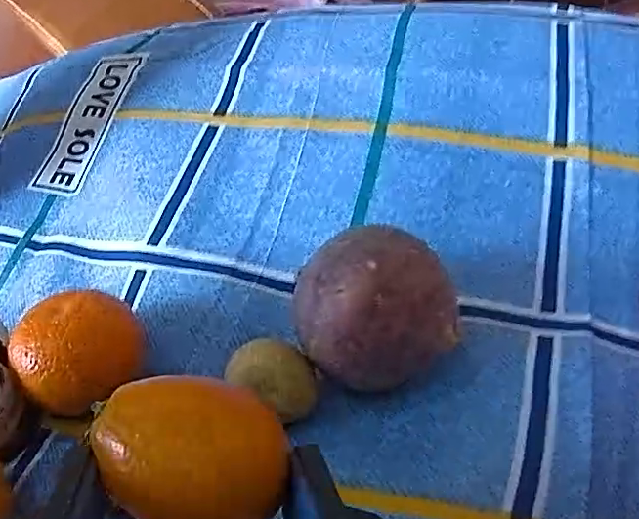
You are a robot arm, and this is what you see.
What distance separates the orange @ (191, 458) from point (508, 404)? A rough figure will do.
106 millimetres
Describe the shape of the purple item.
Round, like a ball.
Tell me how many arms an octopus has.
An octopus has eight arms.
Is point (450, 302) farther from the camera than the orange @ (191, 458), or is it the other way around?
Point (450, 302)
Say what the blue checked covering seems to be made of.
It seems to be made of woven fabric, such as cotton.
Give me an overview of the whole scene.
Several pieces of what look like fruit rest on a blue fabric with dark blue, white, green and yellow stripes. They include a purple ball-shaped one, a small greenish-brown one and a couple of orange ones. Dark gripper fingers reach in from the bottom edge, on either side of the nearest orange item.
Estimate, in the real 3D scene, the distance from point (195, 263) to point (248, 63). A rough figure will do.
117 millimetres
